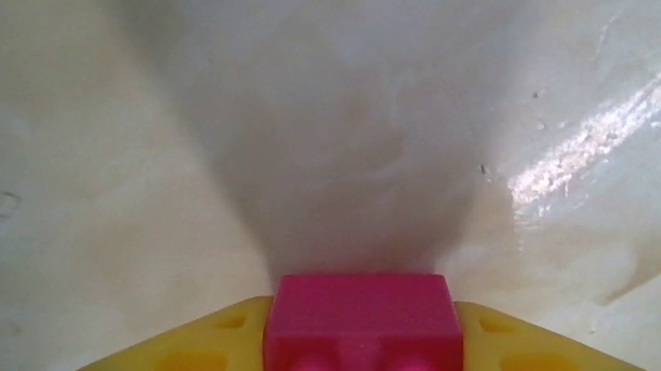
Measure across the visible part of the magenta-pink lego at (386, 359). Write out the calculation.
True size ≈ 2.9 cm
Endpoints: (264, 359), (462, 359)
Apparent size = 462 − 264 = 198 px
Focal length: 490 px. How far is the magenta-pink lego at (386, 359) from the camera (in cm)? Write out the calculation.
Distance = focal length × true size / apparent size = 490 × 2.9 / 198 = 7.2 cm
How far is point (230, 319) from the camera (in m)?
0.083
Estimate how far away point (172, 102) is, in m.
0.090
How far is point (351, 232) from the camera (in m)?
0.096
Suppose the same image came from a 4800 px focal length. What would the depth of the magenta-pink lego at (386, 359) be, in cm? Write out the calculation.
Distance = focal length × true size / apparent size = 4800 × 2.9 / 198 = 70.3 cm
